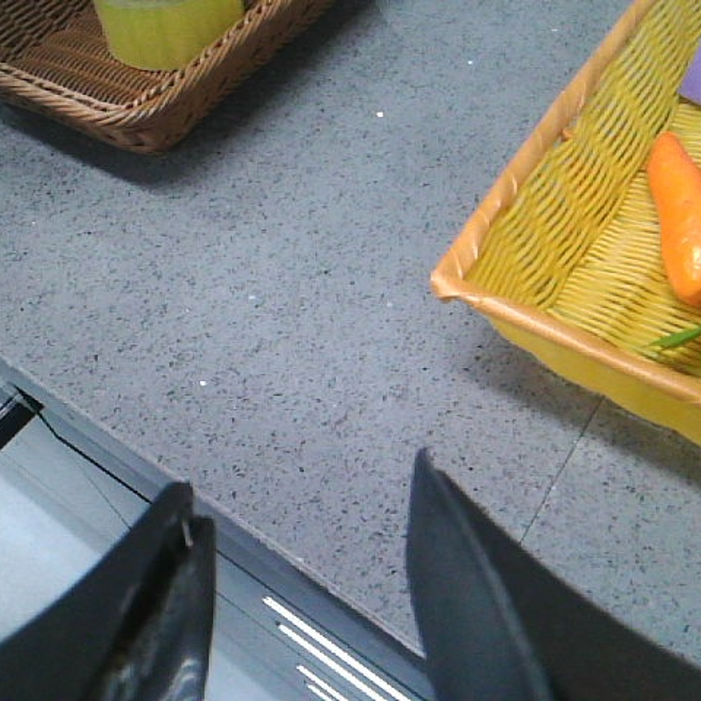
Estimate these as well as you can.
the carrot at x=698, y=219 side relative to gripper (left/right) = right
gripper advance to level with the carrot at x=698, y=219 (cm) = 25.3
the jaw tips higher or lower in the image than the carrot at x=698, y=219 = lower
